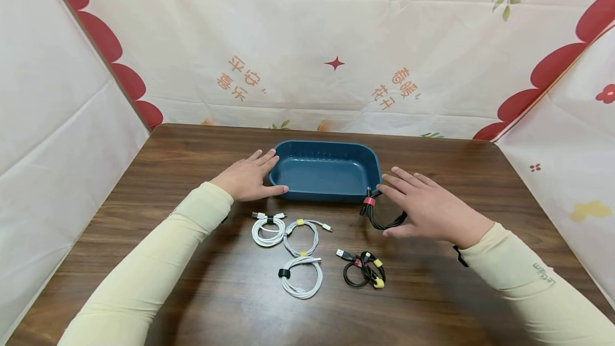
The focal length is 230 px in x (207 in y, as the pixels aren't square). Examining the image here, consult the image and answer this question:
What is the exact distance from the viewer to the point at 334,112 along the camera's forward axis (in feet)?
2.055

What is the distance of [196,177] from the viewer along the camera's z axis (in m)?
0.558

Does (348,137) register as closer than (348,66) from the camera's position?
No

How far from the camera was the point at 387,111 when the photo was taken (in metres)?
0.633

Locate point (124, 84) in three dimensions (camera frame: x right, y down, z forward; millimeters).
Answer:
(-452, -242, 556)

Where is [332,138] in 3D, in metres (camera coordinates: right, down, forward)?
(0.070, -0.111, 0.663)

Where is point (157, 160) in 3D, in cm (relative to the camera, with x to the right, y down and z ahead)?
(-38.9, -3.6, 58.6)

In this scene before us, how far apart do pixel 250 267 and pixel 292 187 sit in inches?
7.99

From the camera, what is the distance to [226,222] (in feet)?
1.591

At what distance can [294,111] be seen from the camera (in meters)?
0.617

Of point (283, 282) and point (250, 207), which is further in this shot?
point (250, 207)

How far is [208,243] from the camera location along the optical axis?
455 mm

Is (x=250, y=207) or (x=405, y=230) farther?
(x=250, y=207)

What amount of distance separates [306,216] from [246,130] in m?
0.356

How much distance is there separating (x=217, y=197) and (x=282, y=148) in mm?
231

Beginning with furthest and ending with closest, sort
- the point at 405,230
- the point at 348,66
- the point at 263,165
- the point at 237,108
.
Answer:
the point at 237,108 → the point at 348,66 → the point at 263,165 → the point at 405,230

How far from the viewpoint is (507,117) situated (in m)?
0.640

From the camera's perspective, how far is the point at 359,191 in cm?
51.3

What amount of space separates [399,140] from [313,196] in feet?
1.128

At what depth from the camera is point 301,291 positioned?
40.1cm

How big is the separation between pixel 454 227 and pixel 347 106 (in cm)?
40.7

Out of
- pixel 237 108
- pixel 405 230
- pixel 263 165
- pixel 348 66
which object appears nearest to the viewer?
pixel 405 230

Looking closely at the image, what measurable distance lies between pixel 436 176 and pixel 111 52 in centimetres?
81.3
